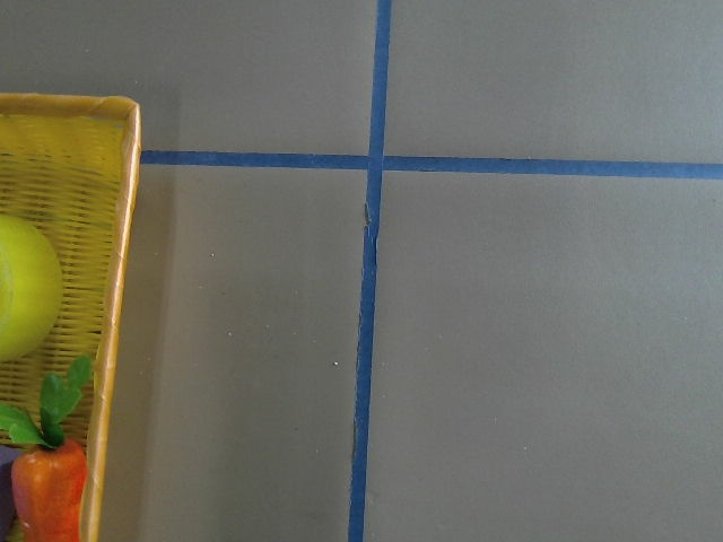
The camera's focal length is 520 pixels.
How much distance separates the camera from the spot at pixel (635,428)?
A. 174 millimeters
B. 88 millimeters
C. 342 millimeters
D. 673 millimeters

C. 342 millimeters

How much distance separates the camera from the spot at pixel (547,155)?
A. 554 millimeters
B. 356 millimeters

B. 356 millimeters

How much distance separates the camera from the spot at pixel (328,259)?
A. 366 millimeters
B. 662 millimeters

A. 366 millimeters

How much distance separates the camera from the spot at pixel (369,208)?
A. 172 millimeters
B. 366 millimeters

B. 366 millimeters

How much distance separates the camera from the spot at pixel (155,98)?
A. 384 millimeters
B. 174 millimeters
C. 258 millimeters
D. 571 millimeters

A. 384 millimeters

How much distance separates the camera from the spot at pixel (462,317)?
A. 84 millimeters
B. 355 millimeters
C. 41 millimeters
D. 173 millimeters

B. 355 millimeters

